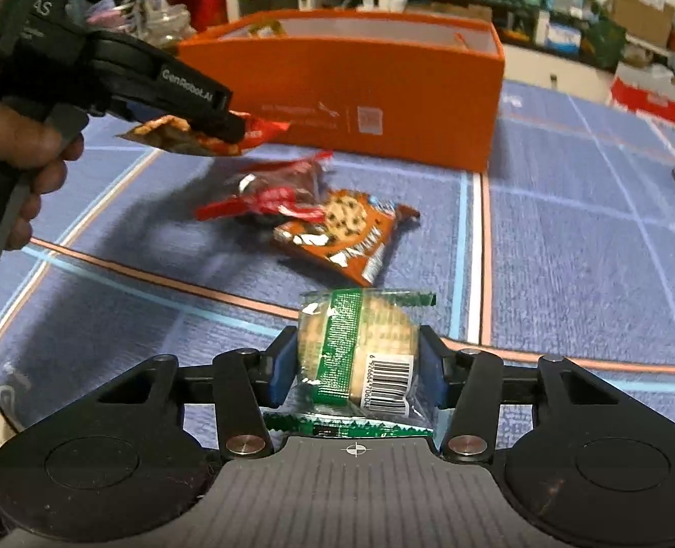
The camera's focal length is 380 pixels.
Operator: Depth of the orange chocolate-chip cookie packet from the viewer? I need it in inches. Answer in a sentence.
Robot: The orange chocolate-chip cookie packet sits 8.3 in from the camera.
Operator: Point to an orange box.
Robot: column 353, row 91
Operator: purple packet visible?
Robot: No
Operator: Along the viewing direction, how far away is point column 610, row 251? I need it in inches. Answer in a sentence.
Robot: Point column 610, row 251 appears at a camera distance of 8.8 in.
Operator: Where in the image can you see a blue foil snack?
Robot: I can't answer that: there isn't a blue foil snack in the photo.
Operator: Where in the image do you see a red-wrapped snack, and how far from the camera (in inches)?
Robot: column 272, row 192, 8.7 in
